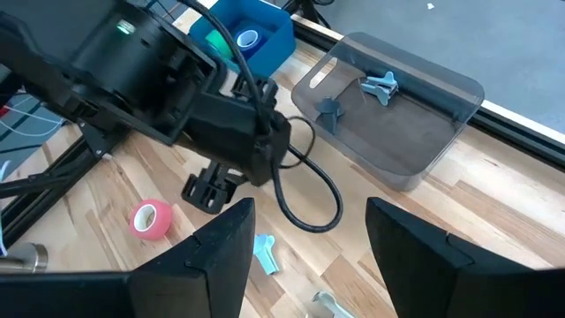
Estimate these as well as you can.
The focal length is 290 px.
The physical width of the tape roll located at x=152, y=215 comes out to 62 mm.
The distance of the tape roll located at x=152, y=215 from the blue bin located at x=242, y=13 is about 438 mm.
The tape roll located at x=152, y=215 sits 469 mm from the camera.
